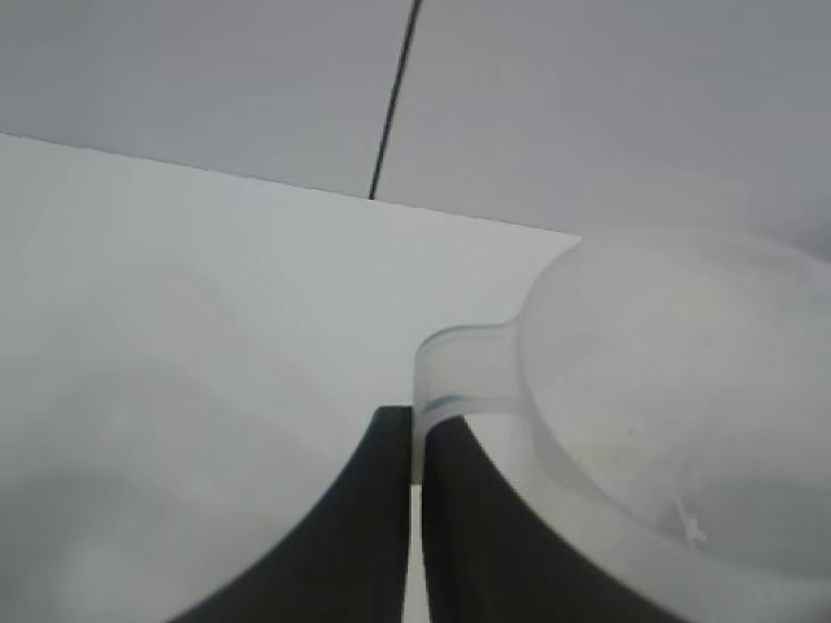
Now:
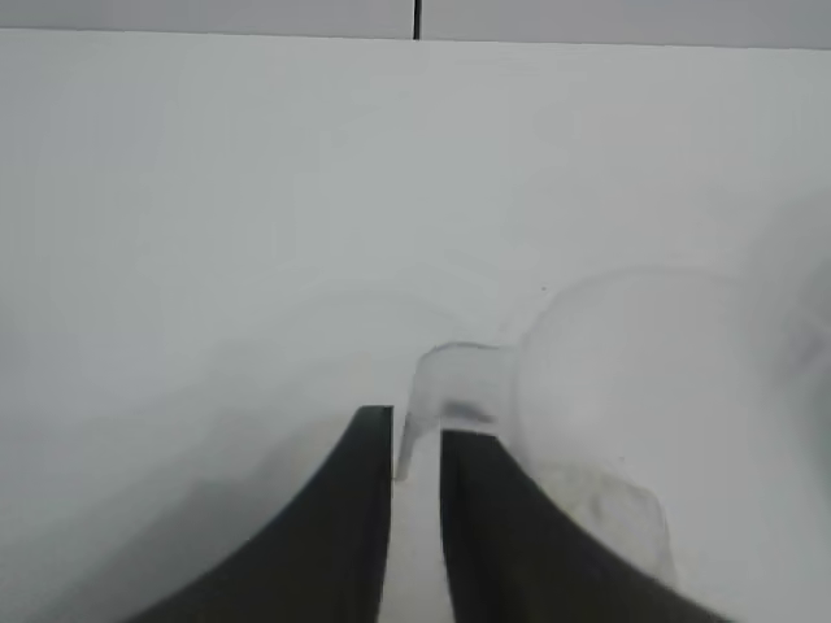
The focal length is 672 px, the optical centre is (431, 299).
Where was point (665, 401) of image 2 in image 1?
hidden
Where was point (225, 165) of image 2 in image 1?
[205, 314]
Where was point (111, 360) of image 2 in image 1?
[88, 494]
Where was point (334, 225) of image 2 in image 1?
[291, 384]
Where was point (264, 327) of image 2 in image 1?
[221, 477]
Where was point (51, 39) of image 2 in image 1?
[64, 165]
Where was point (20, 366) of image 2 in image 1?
[9, 492]
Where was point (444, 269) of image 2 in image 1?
hidden
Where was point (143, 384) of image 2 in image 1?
[114, 521]
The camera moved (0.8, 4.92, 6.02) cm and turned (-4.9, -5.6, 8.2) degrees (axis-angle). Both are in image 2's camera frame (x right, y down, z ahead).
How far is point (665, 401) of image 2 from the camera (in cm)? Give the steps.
Same point in image 1: hidden, so can't triangulate
Depth by eye: about 22.2 cm
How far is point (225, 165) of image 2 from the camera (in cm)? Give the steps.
Same point in image 1: (205, 314)
Lens distortion: small
Without the rotation = (205, 314) rotated by (4.9, 5.6, -8.2) degrees = (276, 284)
Disparity in y = 284 - 165 = 119 px
Pixels from centre = 284 - 299 = -15 px
Depth = (focal length * move down - pixels from centre * move ahead) / disparity = (672 * 4.92 - (-15) * 6.02) / 119 = (3306.24 - (-90.3)) / 119 = 3396.54 / 119 = 28.5 cm
